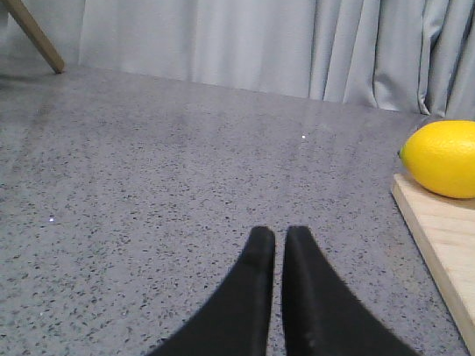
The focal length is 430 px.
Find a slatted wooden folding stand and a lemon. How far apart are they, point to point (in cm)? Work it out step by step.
Slatted wooden folding stand: pixel (20, 13), depth: about 52.2 cm
Lemon: pixel (460, 160), depth: about 34.2 cm
Difference in the image plane: about 48.1 cm
Depth difference = 52.2 - 34.2 = 18.0 cm
Distance = sqrt(difference in the image plane^2 + depth difference^2) = sqrt(48.1^2 + 18.0^2) = 51.4 cm
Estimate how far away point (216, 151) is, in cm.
44.5
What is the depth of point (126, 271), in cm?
25.2
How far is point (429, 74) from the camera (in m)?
0.703
